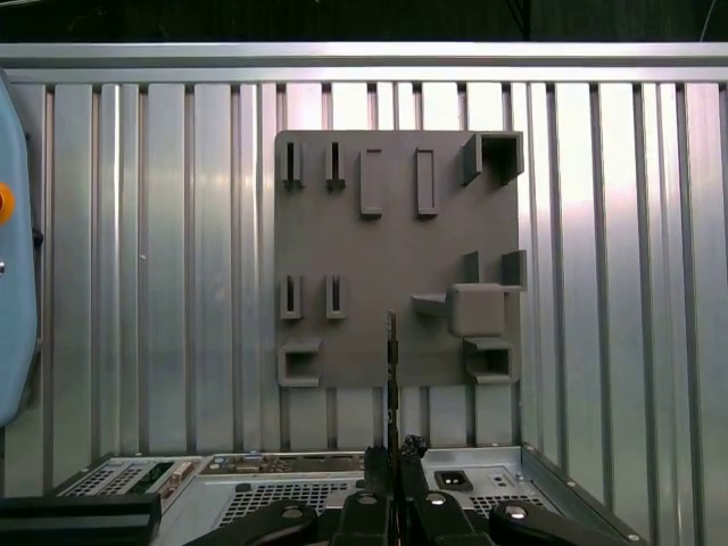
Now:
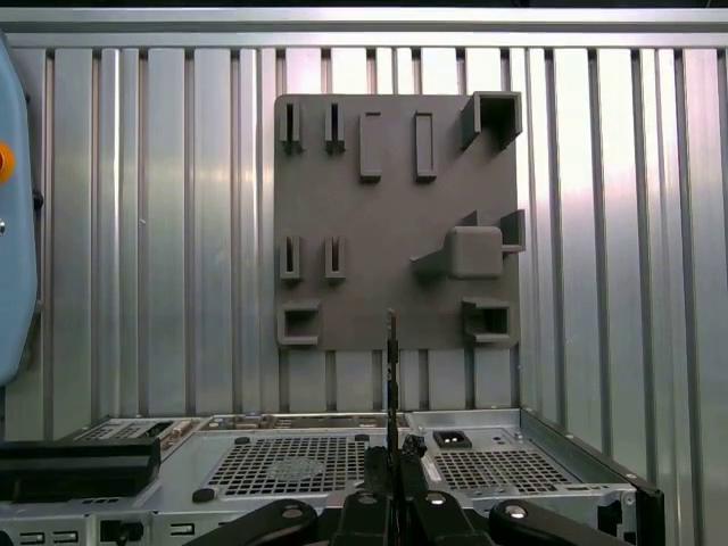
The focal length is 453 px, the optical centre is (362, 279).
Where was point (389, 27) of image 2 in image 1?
[390, 62]
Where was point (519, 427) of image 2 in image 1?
[520, 466]
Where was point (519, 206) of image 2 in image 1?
[520, 245]
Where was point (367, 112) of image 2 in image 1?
[368, 148]
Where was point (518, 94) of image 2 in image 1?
[519, 134]
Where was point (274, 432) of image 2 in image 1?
[275, 477]
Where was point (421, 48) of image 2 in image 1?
[422, 82]
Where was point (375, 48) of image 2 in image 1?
[376, 82]
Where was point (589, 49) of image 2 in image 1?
[591, 83]
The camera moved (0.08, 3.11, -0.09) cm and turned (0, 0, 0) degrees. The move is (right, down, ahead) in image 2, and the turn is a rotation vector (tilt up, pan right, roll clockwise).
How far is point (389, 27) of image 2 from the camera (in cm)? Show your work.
In image 1: (390, 62)
Lens distortion: small
With the camera's turn undone = (390, 62) rotated by (0, 0, 0) degrees = (390, 62)
Parallax in y = 62 − 27 = 35 px
Pixels from centre = 62 − 279 = -217 px
Depth = (focal length × move down − pixels from centre × move ahead) / parallax = (453 × 3.11 − (-217) × (-0.09)) / 35 = (1408.83 − 19.53) / 35 = 1389.3 / 35 = 39.7 cm
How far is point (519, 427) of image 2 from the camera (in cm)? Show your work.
In image 1: (520, 466)
Lens distortion: small
With the camera's turn undone = (520, 466) rotated by (0, 0, 0) degrees = (520, 466)
Parallax in y = 466 − 427 = 39 px
Pixels from centre = 466 − 279 = 187 px
Depth = (focal length × move down − pixels from centre × move ahead) / parallax = (453 × 3.11 − 187 × (-0.09)) / 39 = (1408.83 − (-16.83)) / 39 = 1425.66 / 39 = 36.6 cm
